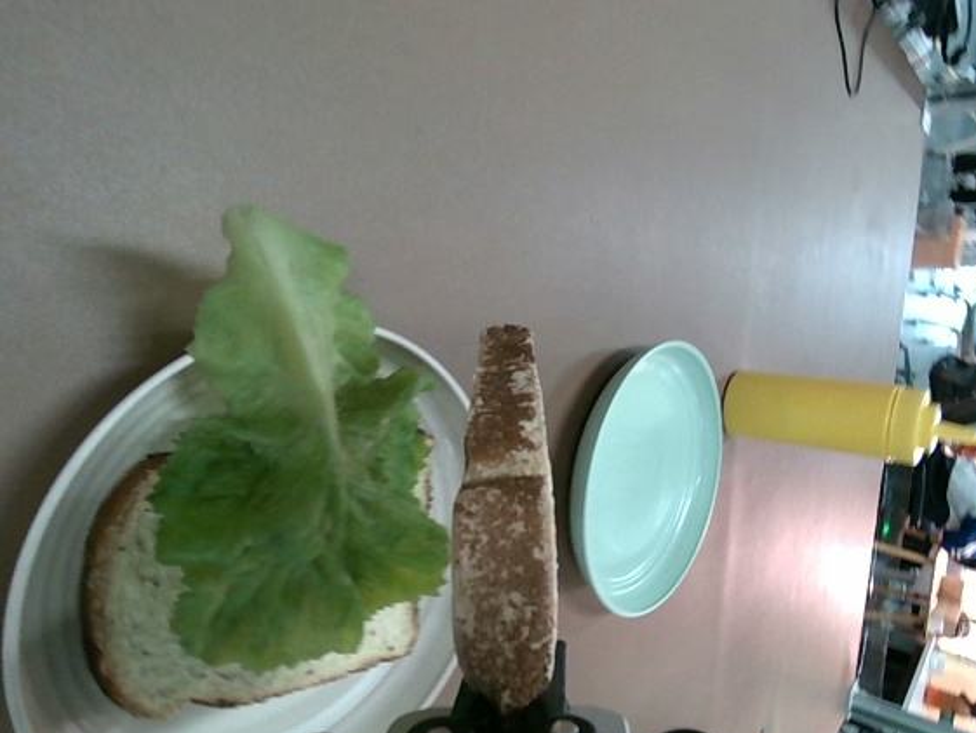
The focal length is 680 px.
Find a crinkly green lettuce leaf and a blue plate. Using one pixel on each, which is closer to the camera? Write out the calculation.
Crinkly green lettuce leaf: pixel (296, 530), depth: about 19.1 cm
Blue plate: pixel (651, 444), depth: about 52.4 cm
Comparison: 19.1 < 52.4
Answer: crinkly green lettuce leaf
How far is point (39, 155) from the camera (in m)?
0.197
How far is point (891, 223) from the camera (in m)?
1.141
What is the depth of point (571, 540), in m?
0.445
